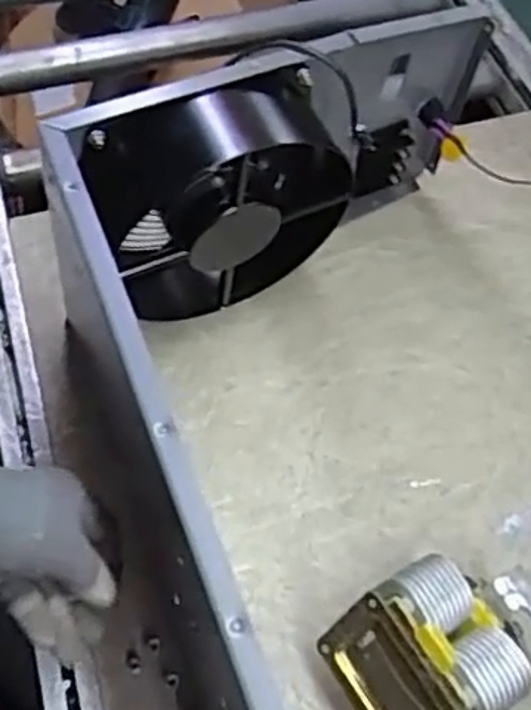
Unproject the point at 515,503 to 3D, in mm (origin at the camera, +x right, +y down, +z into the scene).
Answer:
(199, 111, 742)

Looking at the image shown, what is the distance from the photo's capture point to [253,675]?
1.390 ft

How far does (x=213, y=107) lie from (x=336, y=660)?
38.2 cm

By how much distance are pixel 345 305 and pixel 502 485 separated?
19.9cm

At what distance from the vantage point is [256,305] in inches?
31.41

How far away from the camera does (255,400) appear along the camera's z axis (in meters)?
0.760

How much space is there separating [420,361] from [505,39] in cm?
44.4

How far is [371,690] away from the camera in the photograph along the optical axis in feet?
2.020

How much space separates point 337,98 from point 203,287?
19.7 centimetres

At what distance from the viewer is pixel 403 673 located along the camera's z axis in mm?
603

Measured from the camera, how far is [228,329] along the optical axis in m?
0.787

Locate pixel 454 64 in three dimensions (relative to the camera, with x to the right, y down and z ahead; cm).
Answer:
(16.2, -25.0, 71.6)

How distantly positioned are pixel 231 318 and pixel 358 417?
14.1 cm

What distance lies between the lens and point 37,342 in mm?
766

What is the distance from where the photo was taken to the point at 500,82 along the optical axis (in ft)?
3.211

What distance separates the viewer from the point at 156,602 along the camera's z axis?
2.204 ft

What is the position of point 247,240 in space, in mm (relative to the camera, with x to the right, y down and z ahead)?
(-14, -90, 655)

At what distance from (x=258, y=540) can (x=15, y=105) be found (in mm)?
766
